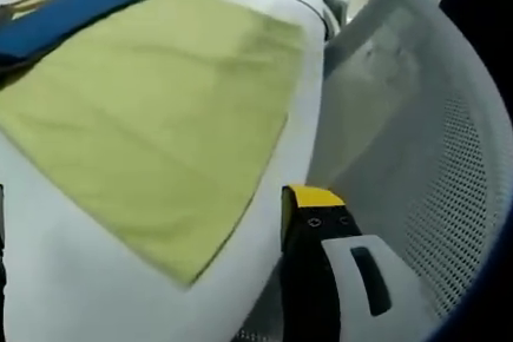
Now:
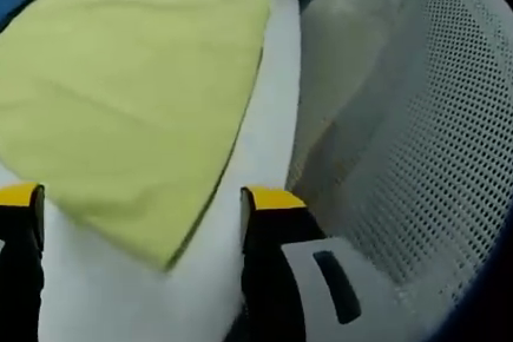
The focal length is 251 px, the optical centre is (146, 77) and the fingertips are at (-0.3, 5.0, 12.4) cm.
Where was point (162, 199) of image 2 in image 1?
[190, 230]
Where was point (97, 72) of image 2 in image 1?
[144, 111]
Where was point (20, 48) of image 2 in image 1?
[71, 72]
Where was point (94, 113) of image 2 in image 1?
[139, 148]
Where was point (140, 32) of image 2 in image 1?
[186, 81]
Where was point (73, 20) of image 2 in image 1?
[123, 55]
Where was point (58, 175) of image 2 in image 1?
[101, 196]
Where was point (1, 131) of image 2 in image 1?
[49, 147]
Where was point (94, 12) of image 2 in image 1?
[143, 52]
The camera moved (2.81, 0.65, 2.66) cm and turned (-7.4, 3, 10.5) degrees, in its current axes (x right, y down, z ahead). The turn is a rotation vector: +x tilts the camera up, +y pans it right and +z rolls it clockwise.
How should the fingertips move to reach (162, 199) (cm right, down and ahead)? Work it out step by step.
Match in image 1: (190, 230)
Lens distortion: too large to triangulate
Estimated depth ≈ 12.5 cm
Right of the camera ≈ 0.9 cm
Down from the camera ≈ 6.7 cm
Offset = (right, down, depth) - fingertips = (0.9, 6.7, 12.5) - (-0.3, 5.0, 12.4) = (1.2, 1.7, 0.1) cm
Between the fingers? maybe
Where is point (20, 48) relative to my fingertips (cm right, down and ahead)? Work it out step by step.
Match in image 1: (71, 72)
Lens distortion: too large to triangulate
Estimated depth ≈ 21.5 cm
Right of the camera ≈ -11.9 cm
Down from the camera ≈ -2.7 cm
Offset = (right, down, depth) - fingertips = (-11.9, -2.7, 21.5) - (-0.3, 5.0, 12.4) = (-11.6, -7.7, 9.1) cm
Between the fingers? no
